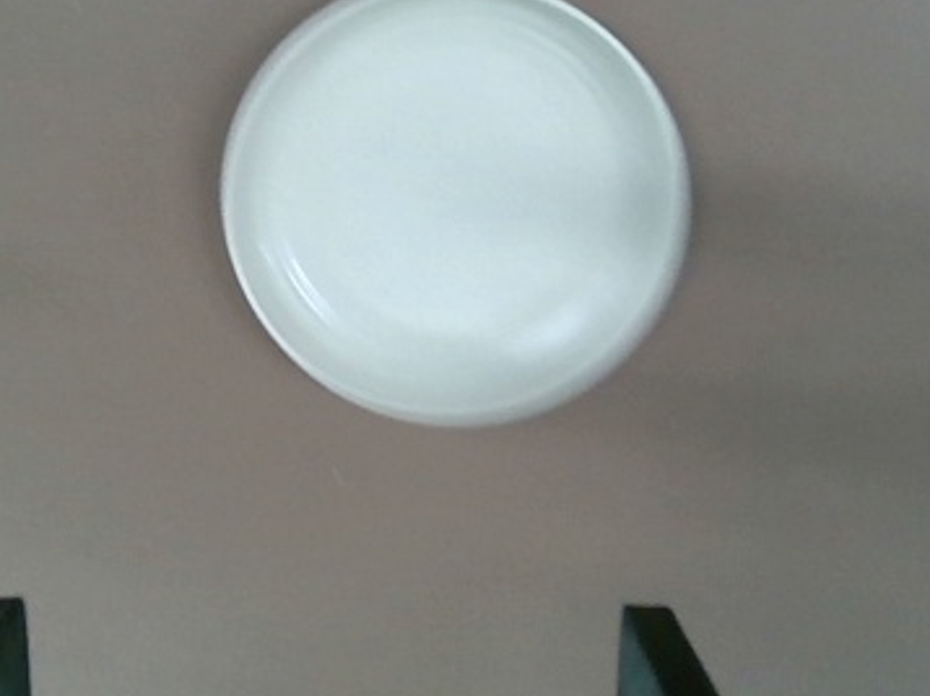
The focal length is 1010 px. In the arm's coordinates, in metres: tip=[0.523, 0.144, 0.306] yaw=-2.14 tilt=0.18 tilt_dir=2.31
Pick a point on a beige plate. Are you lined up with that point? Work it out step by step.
Beige plate: at (458, 196)
Going straight down, the gripper lands at: (399, 199)
Error right in the image ≈ 0.026 m
Error up in the image ≈ 0.001 m
Image right, in the arm's axes = (cos(yaw), sin(yaw)) = (cos(-2.14), sin(-2.14)) = (-0.539, -0.842)
Image up, in the arm's axes = (-sin(yaw), cos(yaw)) = (0.842, -0.539)
Move = error right · image right + error up · image up = 0.026 · (-0.539, -0.842) + 0.001 · (0.842, -0.539) = (-0.013, -0.022) m
Target = tip + move = (0.523, 0.144) + (-0.013, -0.022) = (0.510, 0.122) m
Length of the move = √((-0.013)² + (-0.022)²) = 0.026 m
Lined up (within 0.02 m)? 0.026 ≥ 0.02, so no
